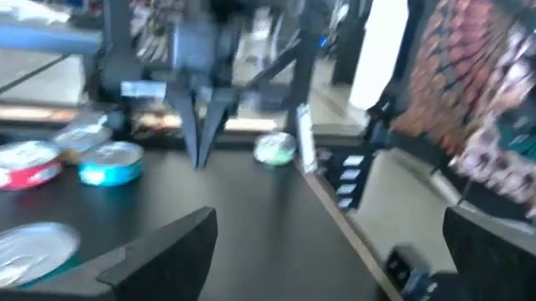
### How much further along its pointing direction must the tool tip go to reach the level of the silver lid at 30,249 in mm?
168 mm

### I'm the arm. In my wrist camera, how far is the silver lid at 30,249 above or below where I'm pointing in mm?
down: 132 mm

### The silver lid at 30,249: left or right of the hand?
left

